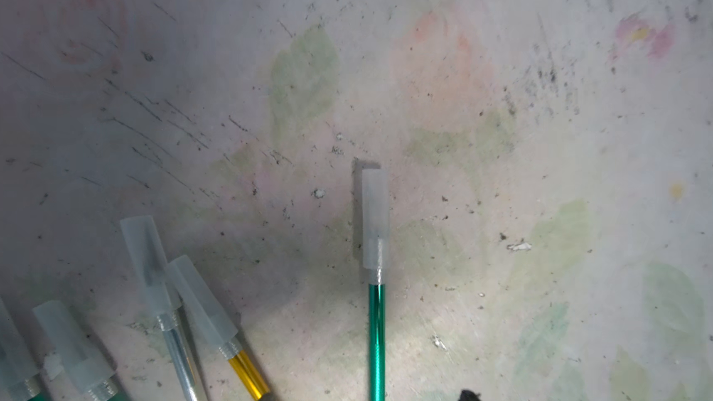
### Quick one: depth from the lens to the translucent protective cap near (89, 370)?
4.8 inches

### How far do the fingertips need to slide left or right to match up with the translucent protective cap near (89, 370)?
left: 4.8 inches

